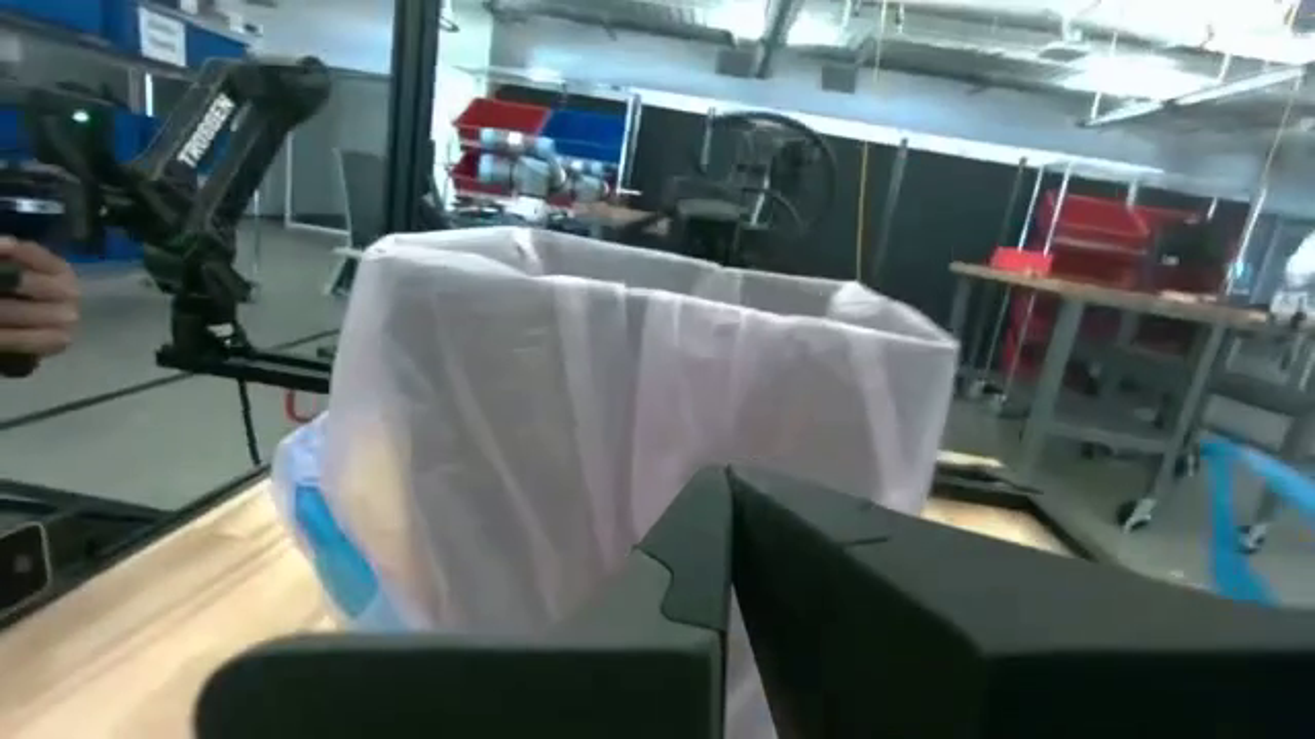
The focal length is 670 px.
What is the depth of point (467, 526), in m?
0.216
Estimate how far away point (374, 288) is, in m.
0.208
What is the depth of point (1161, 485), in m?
2.981
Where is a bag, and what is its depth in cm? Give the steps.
Location: (568, 368)
Endpoints: (328, 407), (924, 492)
Apparent span = √((924 - 328)² + (492 - 407)²) = 602 px
Actual span ≈ 19.5 cm
Depth = focal length · actual span / apparent span = 670 · 19.5 / 602 = 21.7 cm
